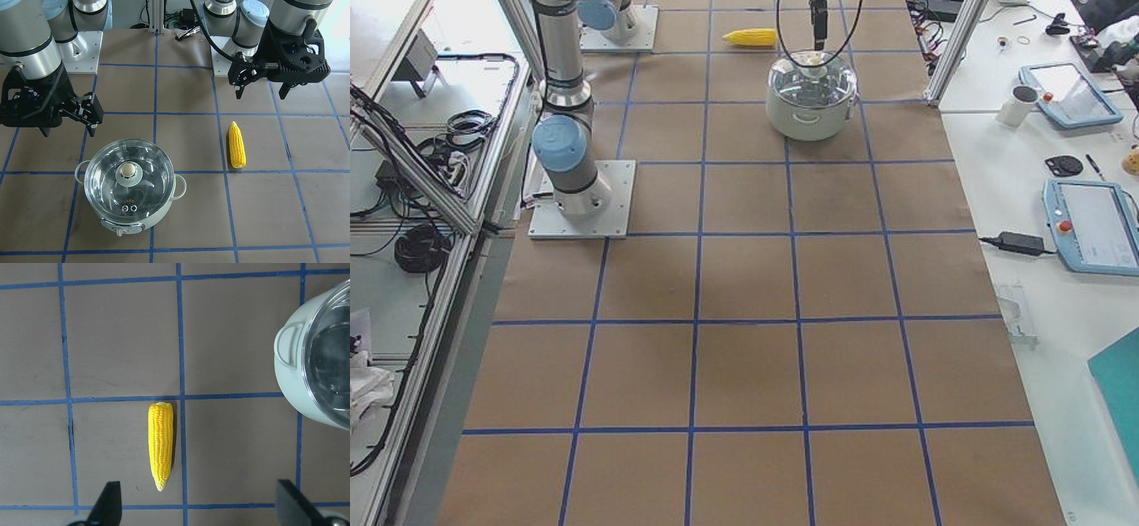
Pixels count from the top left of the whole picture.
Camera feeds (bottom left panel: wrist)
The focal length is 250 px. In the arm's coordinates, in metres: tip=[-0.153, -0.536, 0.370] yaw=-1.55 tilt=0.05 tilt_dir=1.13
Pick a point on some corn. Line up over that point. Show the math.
Corn: at (161, 446)
Where the gripper would land: (190, 407)
Offset right in the image ≈ -0.059 m
Offset up in the image ≈ -0.070 m
Image right, in the arm's axes = (cos(yaw), sin(yaw)) = (cos(-1.55), sin(-1.55)) = (0.021, -1.000)
Image up, in the arm's axes = (-sin(yaw), cos(yaw)) = (1.000, 0.021)
Move = offset right × image right + offset up × image up = -0.059 × (0.021, -1.000) + (-0.070) × (1.000, 0.021) = (-0.071, 0.058) m
Goal = tip + move = (-0.153, -0.536) + (-0.071, 0.058) = (-0.224, -0.478) m
Distance to move = √((-0.071)² + 0.058²) = 0.092 m
Lined up to begin with (within 0.02 m)? 0.092 ≥ 0.02, so no
